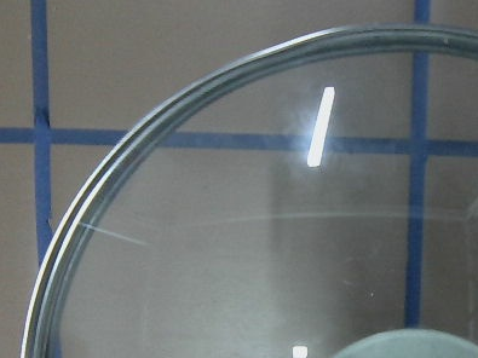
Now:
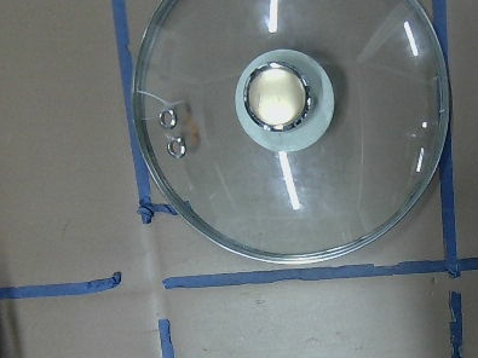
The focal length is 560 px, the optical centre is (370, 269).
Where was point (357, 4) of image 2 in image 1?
[325, 203]
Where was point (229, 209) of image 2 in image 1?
out of view
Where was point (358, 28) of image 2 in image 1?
[324, 229]
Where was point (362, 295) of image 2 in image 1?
out of view
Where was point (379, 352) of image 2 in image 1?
out of view
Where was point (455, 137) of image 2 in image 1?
out of view
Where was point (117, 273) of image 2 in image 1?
out of view
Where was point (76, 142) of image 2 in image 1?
out of view
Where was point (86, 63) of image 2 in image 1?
out of view
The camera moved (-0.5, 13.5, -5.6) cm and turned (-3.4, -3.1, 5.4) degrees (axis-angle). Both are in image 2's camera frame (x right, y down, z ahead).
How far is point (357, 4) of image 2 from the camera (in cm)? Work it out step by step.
Same point in image 1: (325, 203)
Lens distortion: small
With the camera's turn undone = (325, 203) rotated by (3.4, 3.1, -5.4) degrees = (347, 172)
Parallax in y = 172 - 4 = 168 px
Pixels from centre = 172 - 269 = -97 px
Depth = (focal length · move down - pixels from centre · move ahead) / parallax = (560 · 13.5 - (-97) · (-5.6)) / 168 = (7560 - 543.2) / 168 = 7016.8 / 168 = 41.8 cm
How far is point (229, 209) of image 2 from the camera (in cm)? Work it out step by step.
Same point in image 1: out of view, so can't triangulate
Estimated depth ≈ 44.7 cm
